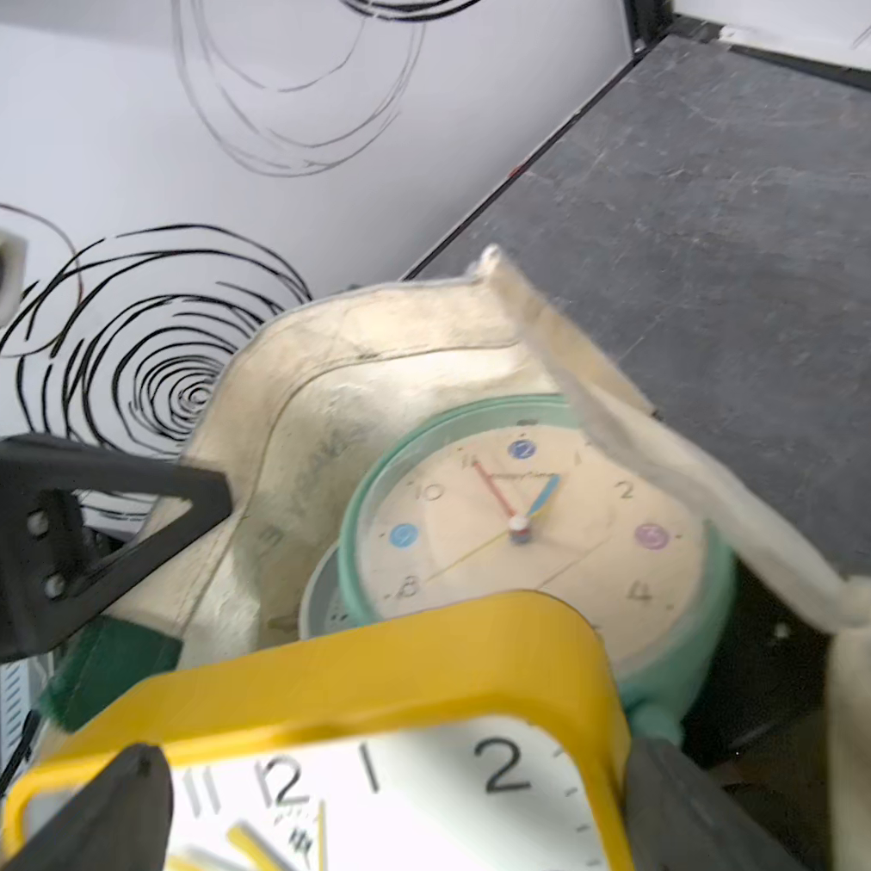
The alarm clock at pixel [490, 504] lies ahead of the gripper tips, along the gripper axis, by 10.2 cm.
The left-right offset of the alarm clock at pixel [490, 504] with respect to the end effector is 3.0 cm to the right.
